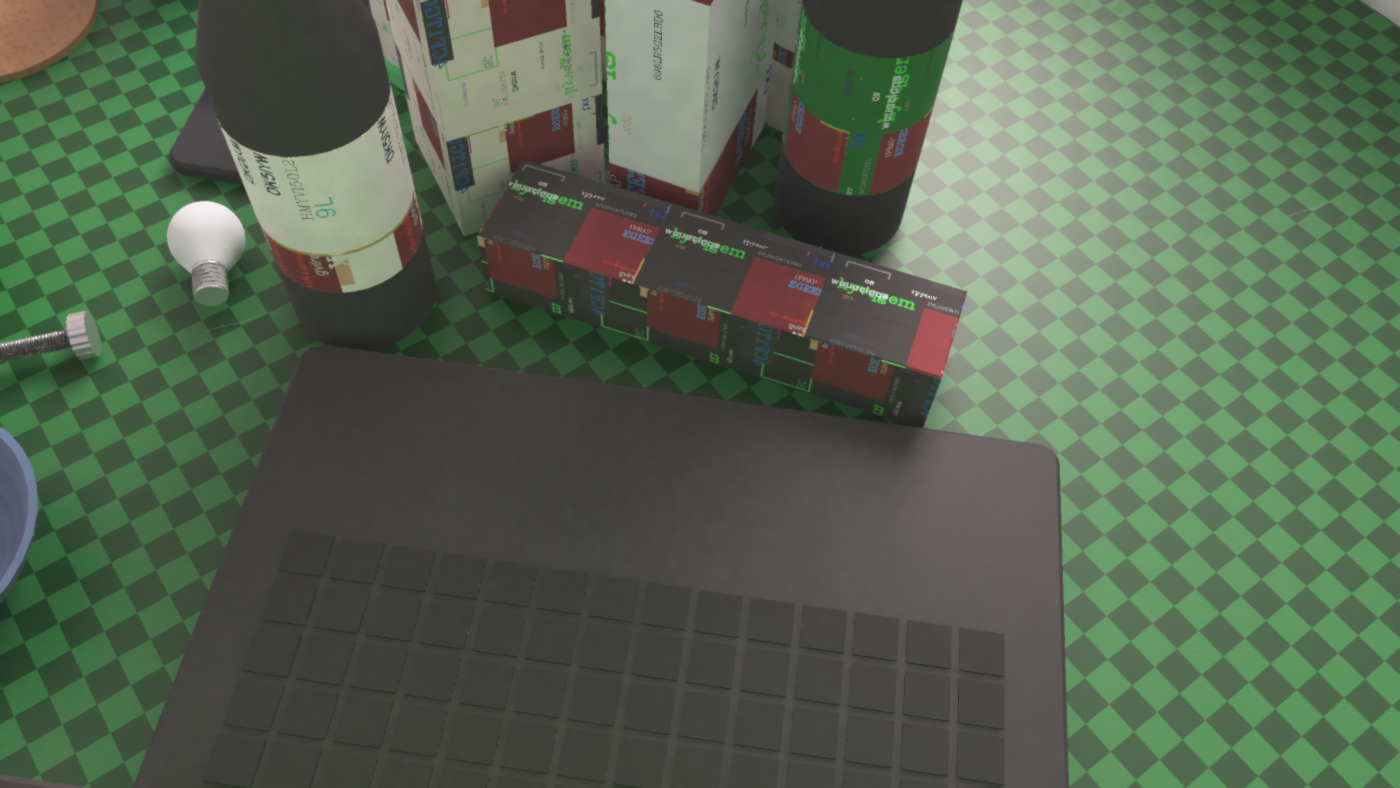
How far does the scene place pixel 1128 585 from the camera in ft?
1.51

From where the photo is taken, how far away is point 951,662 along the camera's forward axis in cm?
42.9

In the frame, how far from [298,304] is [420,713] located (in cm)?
17.9

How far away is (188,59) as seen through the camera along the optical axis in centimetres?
59.3

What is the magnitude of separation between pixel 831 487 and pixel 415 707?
0.17 meters

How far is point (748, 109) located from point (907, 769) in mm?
291

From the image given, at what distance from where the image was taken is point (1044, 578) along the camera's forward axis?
449 millimetres

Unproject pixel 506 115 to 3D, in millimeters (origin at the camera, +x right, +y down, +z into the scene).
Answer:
(-79, -114, 493)

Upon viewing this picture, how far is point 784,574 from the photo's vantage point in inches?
17.52

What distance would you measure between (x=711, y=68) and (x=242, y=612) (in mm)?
262

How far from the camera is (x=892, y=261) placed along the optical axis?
1.782 feet

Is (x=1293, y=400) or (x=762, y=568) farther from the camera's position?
(x=1293, y=400)

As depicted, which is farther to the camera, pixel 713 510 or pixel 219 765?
pixel 713 510

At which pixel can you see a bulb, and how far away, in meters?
(207, 248), 0.500 meters

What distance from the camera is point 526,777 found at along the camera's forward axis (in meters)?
0.40

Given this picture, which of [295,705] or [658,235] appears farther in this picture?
[658,235]

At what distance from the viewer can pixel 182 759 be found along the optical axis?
0.40 m

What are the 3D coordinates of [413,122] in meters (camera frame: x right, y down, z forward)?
(-0.132, -0.125, 0.556)
